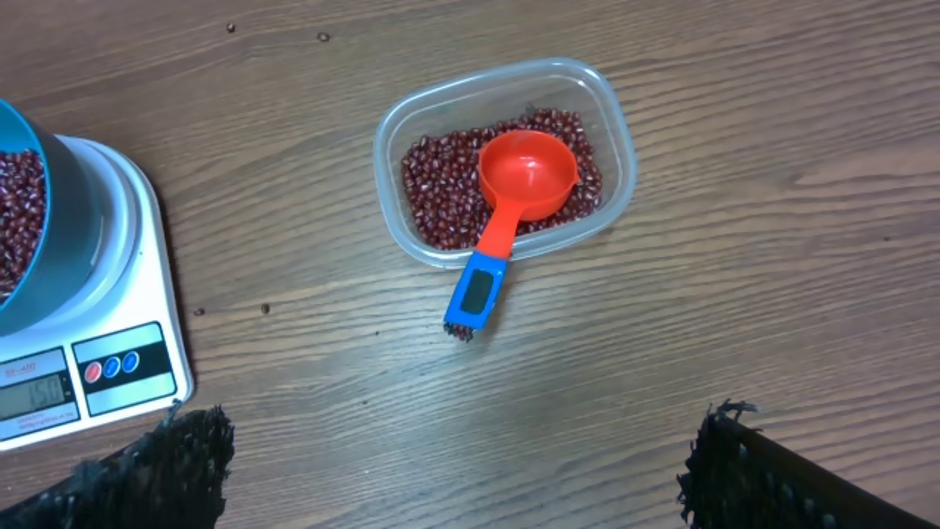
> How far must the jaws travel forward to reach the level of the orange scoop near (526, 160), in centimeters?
26.5 centimeters
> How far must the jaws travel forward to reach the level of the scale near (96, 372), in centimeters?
20.6 centimeters
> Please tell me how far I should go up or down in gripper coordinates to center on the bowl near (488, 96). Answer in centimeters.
Up: 4.0 centimeters
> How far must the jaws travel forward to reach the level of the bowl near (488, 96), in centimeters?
26.3 centimeters
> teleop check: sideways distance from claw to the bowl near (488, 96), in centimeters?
Right: 1.3 centimeters
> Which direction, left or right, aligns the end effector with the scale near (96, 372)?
Left
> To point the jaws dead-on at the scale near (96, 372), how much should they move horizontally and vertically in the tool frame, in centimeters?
Left: 27.1 centimeters / down: 14.5 centimeters
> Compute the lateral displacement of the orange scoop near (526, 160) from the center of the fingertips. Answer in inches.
Right: 1.6 inches
